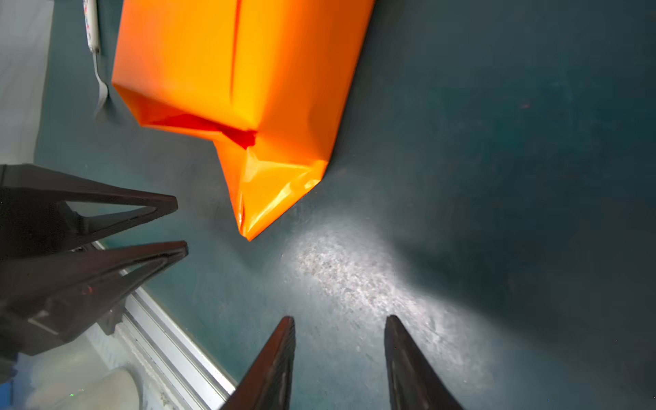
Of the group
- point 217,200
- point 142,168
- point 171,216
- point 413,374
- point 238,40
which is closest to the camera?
point 413,374

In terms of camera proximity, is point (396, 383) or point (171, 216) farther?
point (171, 216)

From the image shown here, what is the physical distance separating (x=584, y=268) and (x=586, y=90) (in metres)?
0.082

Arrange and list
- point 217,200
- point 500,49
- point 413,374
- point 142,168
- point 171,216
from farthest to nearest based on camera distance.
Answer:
point 142,168
point 171,216
point 217,200
point 500,49
point 413,374

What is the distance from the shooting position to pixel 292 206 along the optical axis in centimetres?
18.6

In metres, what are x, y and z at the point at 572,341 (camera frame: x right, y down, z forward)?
(0.117, 0.068, 0.114)

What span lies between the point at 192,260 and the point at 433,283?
0.231 m

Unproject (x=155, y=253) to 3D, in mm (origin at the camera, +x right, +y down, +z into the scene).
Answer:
(-128, 37, 160)

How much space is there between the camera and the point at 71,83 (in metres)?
0.362

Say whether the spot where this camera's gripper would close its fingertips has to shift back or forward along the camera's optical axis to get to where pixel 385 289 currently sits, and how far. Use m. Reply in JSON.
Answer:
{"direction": "forward", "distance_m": 0.059}

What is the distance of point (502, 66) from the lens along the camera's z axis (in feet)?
0.414

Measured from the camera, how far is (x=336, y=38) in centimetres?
12.5

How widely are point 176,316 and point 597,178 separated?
1.171 feet

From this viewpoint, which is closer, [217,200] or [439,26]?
[439,26]

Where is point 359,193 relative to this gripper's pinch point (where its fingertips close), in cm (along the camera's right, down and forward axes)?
(1.7, -5.3, 6.7)

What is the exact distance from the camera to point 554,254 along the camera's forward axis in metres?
0.117

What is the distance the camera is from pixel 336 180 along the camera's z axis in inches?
6.65

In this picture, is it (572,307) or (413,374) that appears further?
(572,307)

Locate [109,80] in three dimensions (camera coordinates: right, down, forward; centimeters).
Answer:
(-30.9, -14.9, 31.0)

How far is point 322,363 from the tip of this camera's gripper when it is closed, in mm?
104

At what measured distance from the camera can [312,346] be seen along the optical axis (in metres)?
0.177

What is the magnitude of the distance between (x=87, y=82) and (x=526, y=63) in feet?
1.722

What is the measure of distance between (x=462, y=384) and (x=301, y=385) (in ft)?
0.384

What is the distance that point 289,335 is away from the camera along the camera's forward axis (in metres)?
0.079

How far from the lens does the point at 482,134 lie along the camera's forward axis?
0.428ft

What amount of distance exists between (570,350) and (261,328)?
20.4cm

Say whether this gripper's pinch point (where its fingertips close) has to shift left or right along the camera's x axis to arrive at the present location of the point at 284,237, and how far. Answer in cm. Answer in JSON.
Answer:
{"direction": "left", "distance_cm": 4.3}
